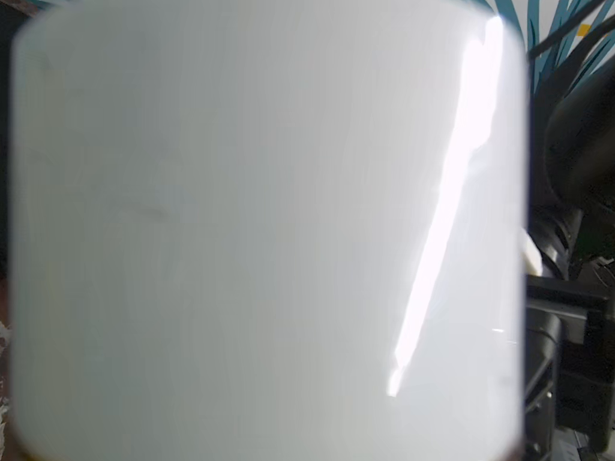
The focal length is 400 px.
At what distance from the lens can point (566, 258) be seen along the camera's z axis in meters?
0.202

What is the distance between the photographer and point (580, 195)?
189 millimetres

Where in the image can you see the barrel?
(266, 226)

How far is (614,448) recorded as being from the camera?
2.686ft

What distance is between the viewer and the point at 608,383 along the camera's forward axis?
144 millimetres

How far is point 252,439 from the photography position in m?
0.053
